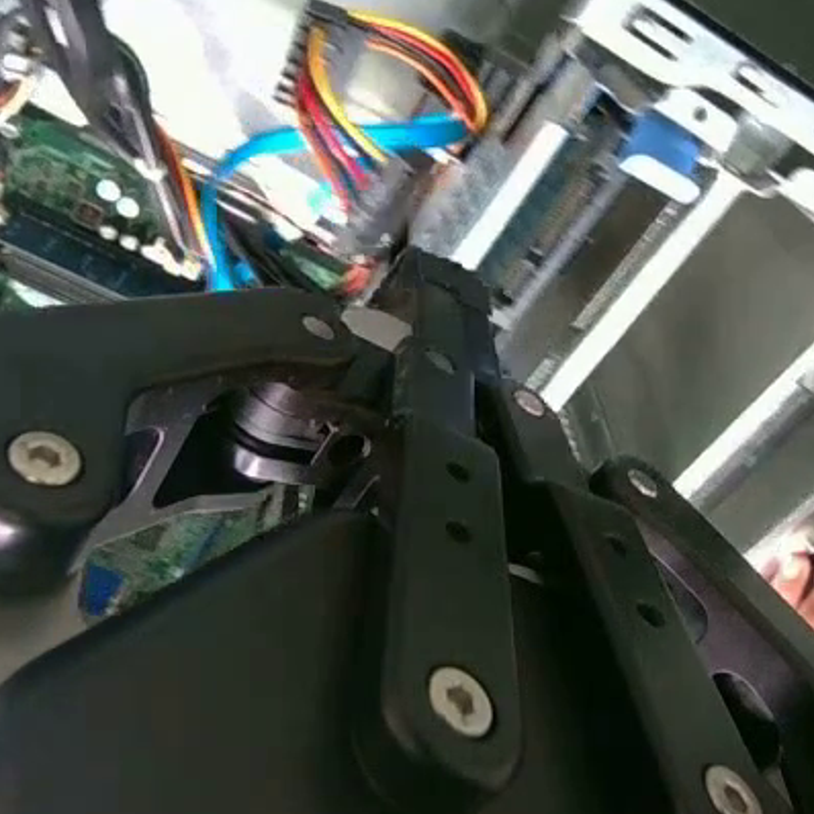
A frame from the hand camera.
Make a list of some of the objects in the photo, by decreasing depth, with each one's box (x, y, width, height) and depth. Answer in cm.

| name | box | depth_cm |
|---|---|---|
| green circuit board | [80, 485, 231, 133] | 44.5 |
| multicolored power cable | [295, 12, 194, 201] | 16.6 |

